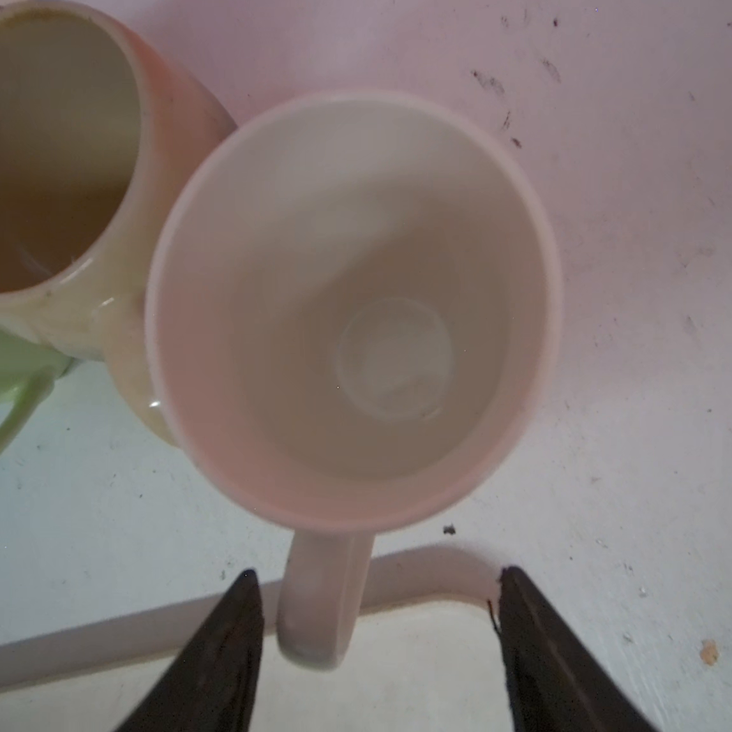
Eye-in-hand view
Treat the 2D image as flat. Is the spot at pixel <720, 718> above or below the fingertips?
Below.
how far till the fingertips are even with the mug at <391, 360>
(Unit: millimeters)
~92 mm.
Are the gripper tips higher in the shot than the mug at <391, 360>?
No.
